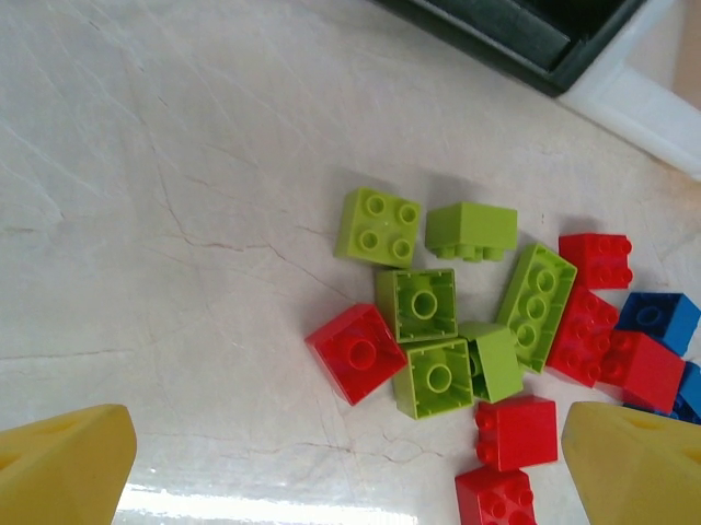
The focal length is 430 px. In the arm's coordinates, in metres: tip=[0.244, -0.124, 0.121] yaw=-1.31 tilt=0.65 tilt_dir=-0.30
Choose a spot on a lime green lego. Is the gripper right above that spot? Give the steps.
Lime green lego: pixel (378, 232)
Going straight down, the gripper lands at: (257, 362)
Gap right in the image ≈ 0.049 m
Gap up in the image ≈ 0.057 m
Image right, in the arm's axes = (cos(yaw), sin(yaw)) = (cos(-1.31), sin(-1.31)) = (0.258, -0.966)
Image up, in the arm's axes = (-sin(yaw), cos(yaw)) = (0.966, 0.258)
Move = gap right * image right + gap up * image up = 0.049 * (0.258, -0.966) + 0.057 * (0.966, 0.258) = (0.068, -0.033) m
Goal = tip + move = (0.244, -0.124) + (0.068, -0.033) = (0.312, -0.157) m
Length of the move = sqrt(0.068^2 + (-0.033)^2) = 0.076 m
Lined up (within 0.02 m)? 0.076 >= 0.02, so no
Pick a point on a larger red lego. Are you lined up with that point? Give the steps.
Larger red lego: pixel (358, 354)
Going straight down, the gripper lands at: (257, 362)
Gap right in the image ≈ 0.039 m
Gap up in the image ≈ 0.004 m
Image right, in the arm's axes = (cos(yaw), sin(yaw)) = (cos(-1.31), sin(-1.31)) = (0.258, -0.966)
Image up, in the arm's axes = (-sin(yaw), cos(yaw)) = (0.966, 0.258)
Move = gap right * image right + gap up * image up = 0.039 * (0.258, -0.966) + 0.004 * (0.966, 0.258) = (0.014, -0.037) m
Goal = tip + move = (0.244, -0.124) + (0.014, -0.037) = (0.258, -0.161) m
Length of the move = sqrt(0.014^2 + (-0.037)^2) = 0.040 m
Lined up (within 0.02 m)? 0.040 >= 0.02, so no
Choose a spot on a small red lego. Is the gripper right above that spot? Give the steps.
Small red lego: pixel (597, 254)
Going straight down, the gripper lands at: (257, 362)
Gap right in the image ≈ 0.180 m
Gap up in the image ≈ 0.050 m
Image right, in the arm's axes = (cos(yaw), sin(yaw)) = (cos(-1.31), sin(-1.31)) = (0.258, -0.966)
Image up, in the arm's axes = (-sin(yaw), cos(yaw)) = (0.966, 0.258)
Move = gap right * image right + gap up * image up = 0.180 * (0.258, -0.966) + 0.050 * (0.966, 0.258) = (0.095, -0.161) m
Goal = tip + move = (0.244, -0.124) + (0.095, -0.161) = (0.339, -0.285) m
Length of the move = sqrt(0.095^2 + (-0.161)^2) = 0.187 m
Lined up (within 0.02 m)? 0.187 >= 0.02, so no
